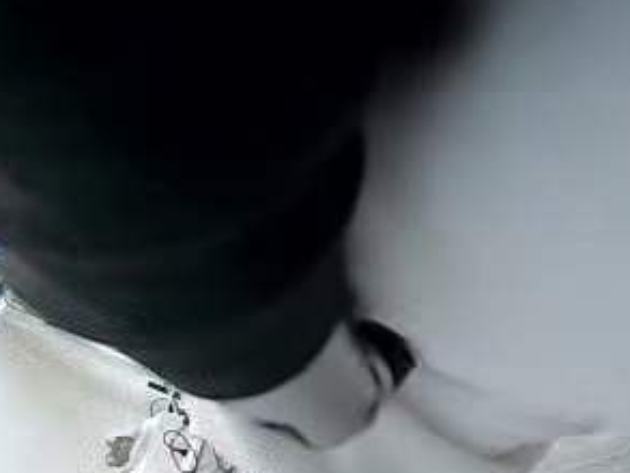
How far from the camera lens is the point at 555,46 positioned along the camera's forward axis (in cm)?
9.8

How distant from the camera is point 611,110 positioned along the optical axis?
9.6 cm

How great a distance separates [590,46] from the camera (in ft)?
0.313

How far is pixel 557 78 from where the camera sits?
99mm
